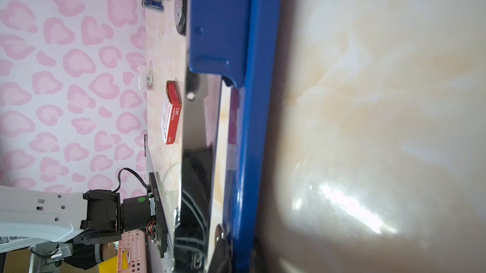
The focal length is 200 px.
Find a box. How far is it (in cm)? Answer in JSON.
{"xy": [172, 106], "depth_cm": 22.0}
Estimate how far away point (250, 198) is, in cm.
8.0
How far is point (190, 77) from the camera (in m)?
0.080
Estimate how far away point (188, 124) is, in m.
0.087
